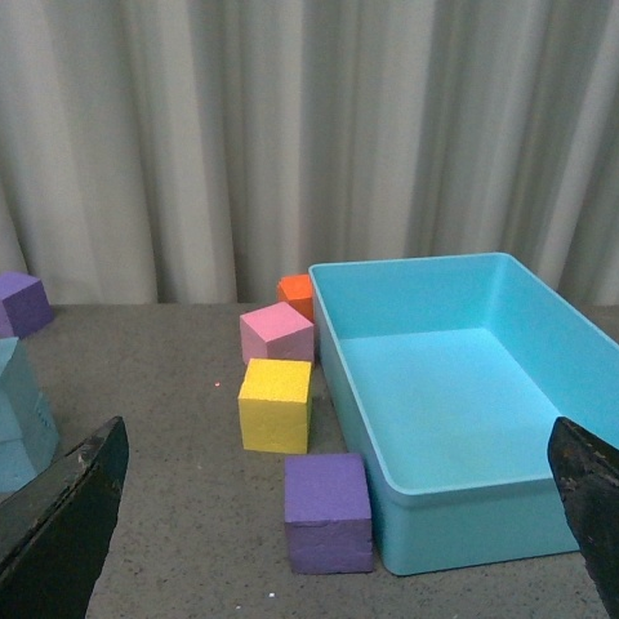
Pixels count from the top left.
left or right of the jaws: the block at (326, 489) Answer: right
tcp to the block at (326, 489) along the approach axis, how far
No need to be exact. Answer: roughly 17 centimeters
